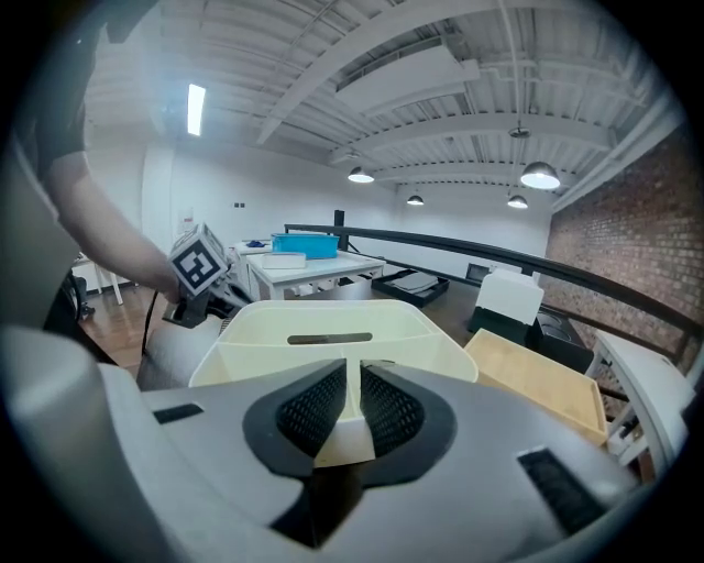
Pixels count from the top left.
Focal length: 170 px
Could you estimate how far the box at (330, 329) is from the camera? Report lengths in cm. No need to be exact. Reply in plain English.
The distance from the camera to the box at (330, 329) is 22 centimetres.
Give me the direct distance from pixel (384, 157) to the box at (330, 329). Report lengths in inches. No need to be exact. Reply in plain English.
From pixel (384, 157) to the box at (330, 329) it is 189 inches.
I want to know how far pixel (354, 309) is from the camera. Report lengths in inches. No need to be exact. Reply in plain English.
From the lens, pixel (354, 309) is about 9 inches away.
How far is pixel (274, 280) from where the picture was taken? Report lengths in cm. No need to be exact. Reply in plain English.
From the lens, pixel (274, 280) is about 65 centimetres away.
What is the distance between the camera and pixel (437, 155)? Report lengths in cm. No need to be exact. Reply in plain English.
In camera coordinates, pixel (437, 155) has a depth of 310 centimetres.
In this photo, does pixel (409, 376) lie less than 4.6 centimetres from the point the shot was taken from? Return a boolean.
False
